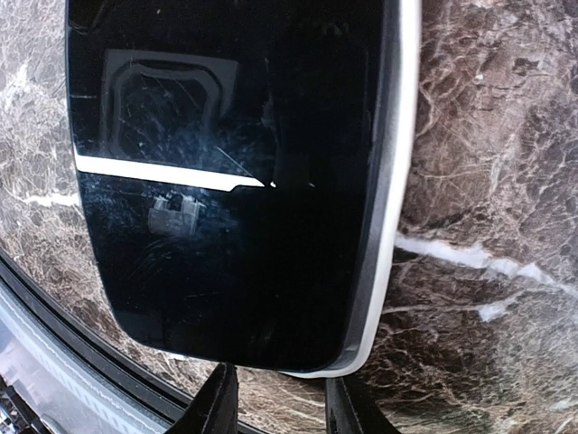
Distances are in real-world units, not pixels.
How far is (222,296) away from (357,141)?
0.157 ft

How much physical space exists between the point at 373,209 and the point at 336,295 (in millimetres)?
22

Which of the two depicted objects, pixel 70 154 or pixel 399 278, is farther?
pixel 70 154

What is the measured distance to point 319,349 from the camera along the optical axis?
76 mm

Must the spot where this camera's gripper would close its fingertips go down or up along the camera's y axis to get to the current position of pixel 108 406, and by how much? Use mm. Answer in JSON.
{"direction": "down", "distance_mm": 87}

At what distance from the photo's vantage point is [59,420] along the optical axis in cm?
30.2

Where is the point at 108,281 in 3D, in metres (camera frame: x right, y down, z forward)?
(-0.052, 0.019, 0.082)

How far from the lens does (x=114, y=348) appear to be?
142mm

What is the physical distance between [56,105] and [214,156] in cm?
9.7

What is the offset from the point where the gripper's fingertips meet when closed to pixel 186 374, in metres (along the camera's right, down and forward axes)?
(-0.043, 0.019, 0.031)

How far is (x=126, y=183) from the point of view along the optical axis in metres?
0.07

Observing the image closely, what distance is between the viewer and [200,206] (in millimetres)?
66

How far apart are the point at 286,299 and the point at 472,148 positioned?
56mm

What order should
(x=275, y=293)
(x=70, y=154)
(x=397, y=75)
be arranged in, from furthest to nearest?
(x=70, y=154), (x=275, y=293), (x=397, y=75)

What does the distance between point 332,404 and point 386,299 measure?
1.55 inches

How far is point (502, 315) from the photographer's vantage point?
2.73 inches

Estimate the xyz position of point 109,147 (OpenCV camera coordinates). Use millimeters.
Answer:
(-41, -17, 65)

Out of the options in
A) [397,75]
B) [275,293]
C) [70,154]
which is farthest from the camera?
[70,154]

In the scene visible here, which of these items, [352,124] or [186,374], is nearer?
[352,124]

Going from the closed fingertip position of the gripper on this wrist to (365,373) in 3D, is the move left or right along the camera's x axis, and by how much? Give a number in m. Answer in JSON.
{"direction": "right", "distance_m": 0.027}

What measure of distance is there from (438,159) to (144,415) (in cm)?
20.8

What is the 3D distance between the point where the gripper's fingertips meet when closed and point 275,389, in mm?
20

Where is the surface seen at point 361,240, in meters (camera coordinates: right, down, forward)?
(0.017, 0.005, 0.063)

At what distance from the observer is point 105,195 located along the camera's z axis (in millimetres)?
70

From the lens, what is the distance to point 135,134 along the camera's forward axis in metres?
0.06

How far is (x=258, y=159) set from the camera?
0.06m

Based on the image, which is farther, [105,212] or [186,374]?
[186,374]
